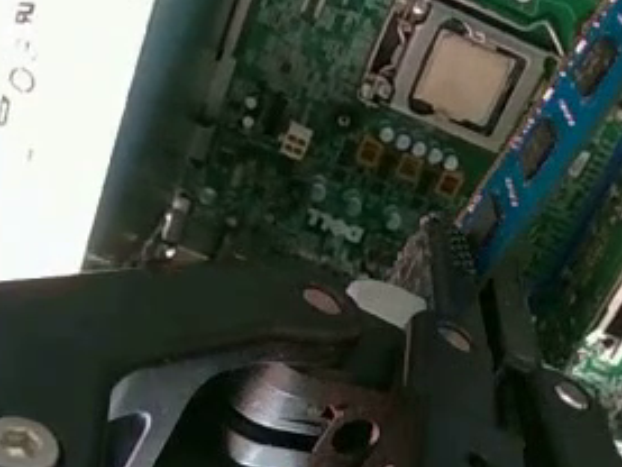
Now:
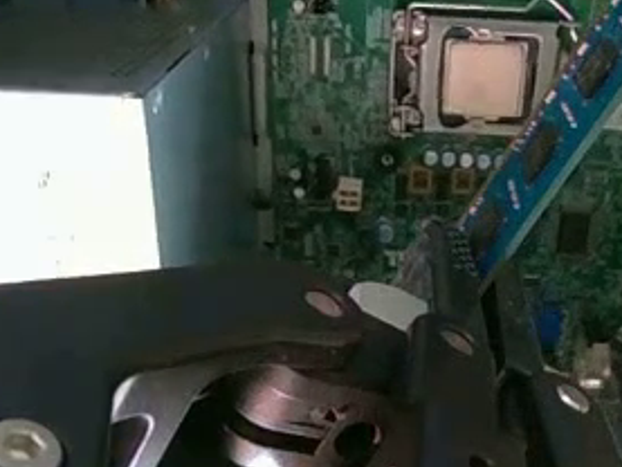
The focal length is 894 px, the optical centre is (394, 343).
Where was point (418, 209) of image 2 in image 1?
[358, 181]
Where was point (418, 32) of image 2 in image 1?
[418, 11]
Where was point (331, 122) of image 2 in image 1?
[302, 65]
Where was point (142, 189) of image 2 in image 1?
[127, 62]
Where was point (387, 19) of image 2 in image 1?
out of view
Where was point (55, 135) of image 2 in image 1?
out of view
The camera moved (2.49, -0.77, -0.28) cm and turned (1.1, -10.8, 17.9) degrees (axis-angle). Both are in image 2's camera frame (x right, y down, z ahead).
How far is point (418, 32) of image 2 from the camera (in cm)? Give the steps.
In image 1: (418, 11)
Lens distortion: small
Corrected for the turn = (418, 11) rotated by (-1.1, 10.8, -17.9) degrees = (483, 9)
Parallax in x = 483 − 418 = 65 px
Pixels from centre = 483 − 394 = 89 px
Depth = (focal length × move right − pixels from centre × move ahead) / parallax = (894 × 2.49 − 89 × (-0.28)) / 65 = (2226.06 − (-24.92)) / 65 = 2250.98 / 65 = 34.6 cm
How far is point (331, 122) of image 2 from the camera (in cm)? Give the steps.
In image 1: (302, 65)
Lens distortion: small
Corrected for the turn = (302, 65) rotated by (-1.1, 10.8, -17.9) degrees = (391, 101)
Parallax in x = 391 − 331 = 60 px
Pixels from centre = 391 − 394 = -3 px
Depth = (focal length × move right − pixels from centre × move ahead) / parallax = (894 × 2.49 − (-3) × (-0.28)) / 60 = (2226.06 − 0.84) / 60 = 2225.22 / 60 = 37.1 cm
